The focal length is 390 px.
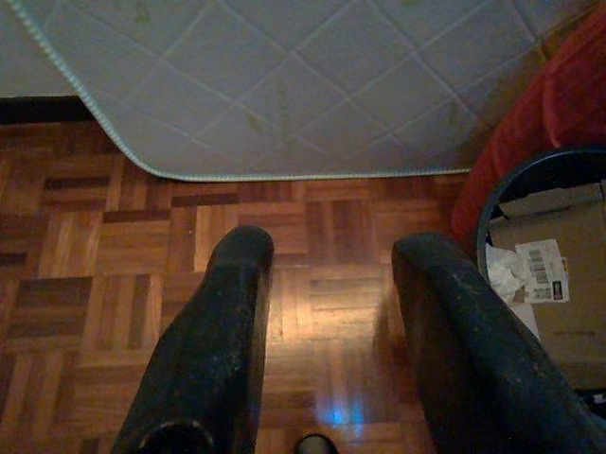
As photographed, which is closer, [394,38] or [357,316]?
[394,38]

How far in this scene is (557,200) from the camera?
0.45 m

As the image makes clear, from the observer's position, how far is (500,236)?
523 millimetres

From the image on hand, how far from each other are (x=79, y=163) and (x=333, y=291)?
549 mm

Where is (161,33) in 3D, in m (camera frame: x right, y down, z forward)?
(-0.163, -0.214, 0.426)

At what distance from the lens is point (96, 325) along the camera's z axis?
2.068 ft

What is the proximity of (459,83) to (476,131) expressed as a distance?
0.12 meters

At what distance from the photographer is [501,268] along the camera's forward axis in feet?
1.67

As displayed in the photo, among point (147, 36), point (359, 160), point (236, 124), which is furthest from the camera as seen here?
point (359, 160)

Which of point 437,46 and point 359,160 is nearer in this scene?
point 437,46

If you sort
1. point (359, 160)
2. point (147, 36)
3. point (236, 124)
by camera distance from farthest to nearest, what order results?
point (359, 160) → point (236, 124) → point (147, 36)

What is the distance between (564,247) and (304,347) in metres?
0.40

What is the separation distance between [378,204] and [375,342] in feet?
0.81

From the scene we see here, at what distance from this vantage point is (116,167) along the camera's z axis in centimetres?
73.6

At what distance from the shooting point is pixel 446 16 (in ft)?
1.39

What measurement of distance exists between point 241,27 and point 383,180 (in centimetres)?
39.5

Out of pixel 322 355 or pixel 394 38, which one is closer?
pixel 394 38

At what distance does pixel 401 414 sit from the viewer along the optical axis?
57.8 cm

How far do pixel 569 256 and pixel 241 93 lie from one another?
1.556 feet

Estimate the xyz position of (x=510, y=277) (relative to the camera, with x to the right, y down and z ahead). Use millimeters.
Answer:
(270, 70, 505)

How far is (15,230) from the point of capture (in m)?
0.69

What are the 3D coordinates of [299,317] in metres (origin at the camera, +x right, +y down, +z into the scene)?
(-0.012, 0.153, 0.635)

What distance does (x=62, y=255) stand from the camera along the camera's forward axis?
0.68 metres
